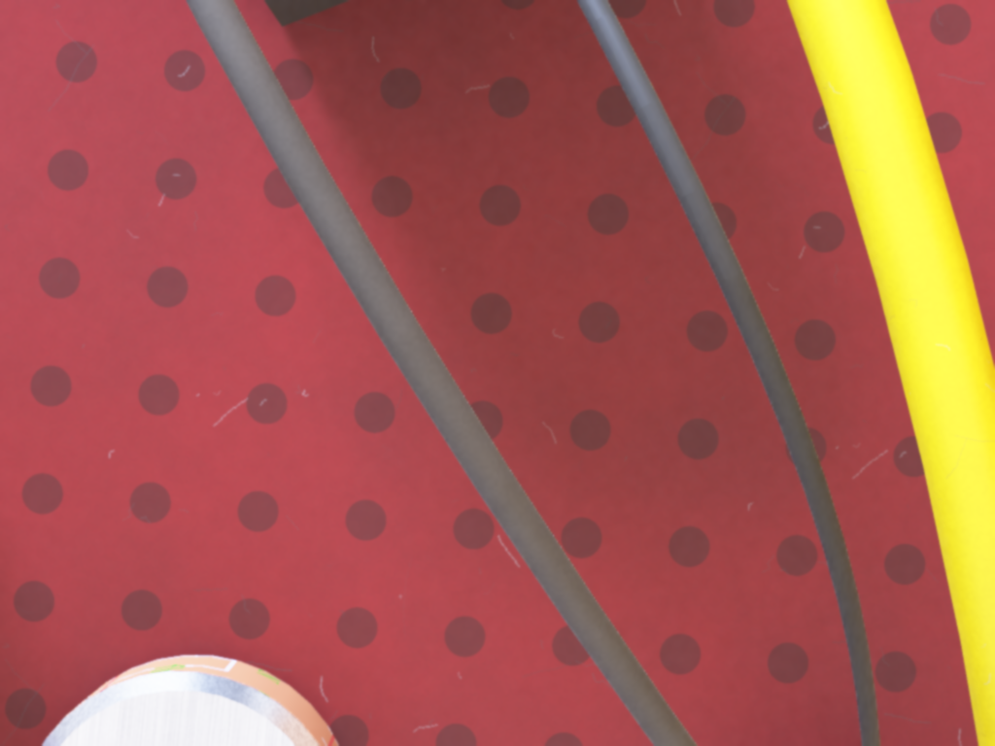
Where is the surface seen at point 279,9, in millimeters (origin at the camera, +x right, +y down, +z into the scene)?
(-56, -93, 512)

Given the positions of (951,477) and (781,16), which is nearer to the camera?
(951,477)

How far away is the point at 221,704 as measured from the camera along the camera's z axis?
1.659 ft

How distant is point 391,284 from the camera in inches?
9.94

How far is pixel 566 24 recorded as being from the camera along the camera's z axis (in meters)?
0.54

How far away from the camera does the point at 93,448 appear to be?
54.0cm

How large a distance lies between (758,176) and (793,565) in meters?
0.11

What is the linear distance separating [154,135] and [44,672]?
148 mm

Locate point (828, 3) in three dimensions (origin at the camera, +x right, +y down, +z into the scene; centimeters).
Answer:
(4.4, -4.9, 26.3)

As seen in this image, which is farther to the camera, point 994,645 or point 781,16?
point 781,16

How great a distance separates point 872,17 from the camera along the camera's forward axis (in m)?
0.26

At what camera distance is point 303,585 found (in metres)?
0.54

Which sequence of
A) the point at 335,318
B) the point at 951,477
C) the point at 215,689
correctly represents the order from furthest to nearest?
the point at 335,318 > the point at 215,689 > the point at 951,477

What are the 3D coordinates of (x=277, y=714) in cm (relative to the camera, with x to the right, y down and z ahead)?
(-5.6, 8.7, 50.8)

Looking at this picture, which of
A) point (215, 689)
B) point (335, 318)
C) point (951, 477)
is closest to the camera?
point (951, 477)

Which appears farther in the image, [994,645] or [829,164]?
[829,164]

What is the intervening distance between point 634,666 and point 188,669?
9.80 inches

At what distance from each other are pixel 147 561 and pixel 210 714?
0.178 feet

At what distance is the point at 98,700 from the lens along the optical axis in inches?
20.00

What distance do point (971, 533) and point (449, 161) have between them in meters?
0.29

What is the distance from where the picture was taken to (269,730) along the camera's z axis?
50.6 centimetres

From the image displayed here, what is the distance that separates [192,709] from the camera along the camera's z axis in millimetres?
506
